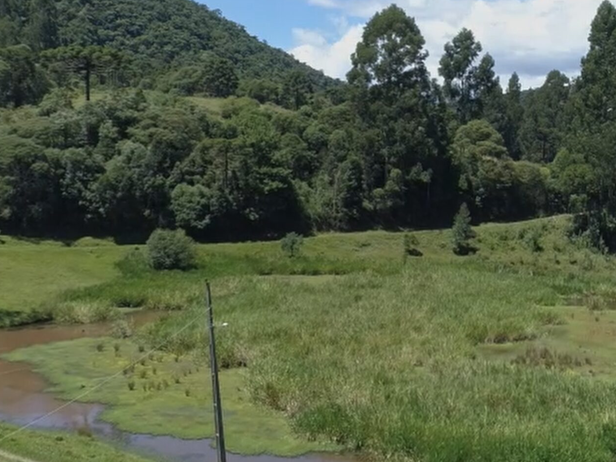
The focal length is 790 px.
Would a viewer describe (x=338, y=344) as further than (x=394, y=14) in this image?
No

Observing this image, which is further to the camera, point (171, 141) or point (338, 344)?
point (171, 141)

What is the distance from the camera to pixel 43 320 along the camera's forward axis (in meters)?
44.6

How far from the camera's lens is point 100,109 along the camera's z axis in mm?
71786

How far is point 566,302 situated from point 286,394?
994 inches

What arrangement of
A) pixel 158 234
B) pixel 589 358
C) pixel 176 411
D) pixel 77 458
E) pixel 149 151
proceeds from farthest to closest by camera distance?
pixel 149 151, pixel 158 234, pixel 589 358, pixel 176 411, pixel 77 458

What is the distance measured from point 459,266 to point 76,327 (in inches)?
1096

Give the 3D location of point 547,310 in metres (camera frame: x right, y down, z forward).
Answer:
(13.27, 4.40, 42.66)

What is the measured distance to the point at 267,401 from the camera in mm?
28126

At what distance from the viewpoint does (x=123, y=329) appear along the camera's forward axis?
40.6 m

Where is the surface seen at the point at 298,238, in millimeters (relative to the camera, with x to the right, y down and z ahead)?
(-662, 546, 62342)

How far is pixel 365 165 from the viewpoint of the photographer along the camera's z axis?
7192 centimetres

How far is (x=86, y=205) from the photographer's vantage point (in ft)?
210

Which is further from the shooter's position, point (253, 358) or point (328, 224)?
point (328, 224)

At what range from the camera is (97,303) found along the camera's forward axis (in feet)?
151

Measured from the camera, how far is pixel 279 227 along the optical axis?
6879 centimetres

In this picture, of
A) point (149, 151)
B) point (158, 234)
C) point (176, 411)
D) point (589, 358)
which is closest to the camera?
point (176, 411)

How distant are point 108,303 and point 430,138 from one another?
37917mm

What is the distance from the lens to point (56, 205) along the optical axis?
2516 inches

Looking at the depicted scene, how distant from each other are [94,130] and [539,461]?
2269 inches

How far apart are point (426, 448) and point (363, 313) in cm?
1759

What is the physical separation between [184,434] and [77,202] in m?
41.7

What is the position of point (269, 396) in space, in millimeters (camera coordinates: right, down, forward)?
(-1309, 5848, 28240)
